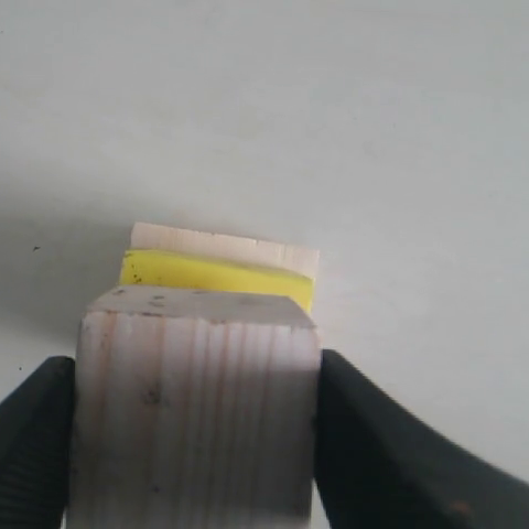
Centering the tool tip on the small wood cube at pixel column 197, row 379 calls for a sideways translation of 1 millimetre right.
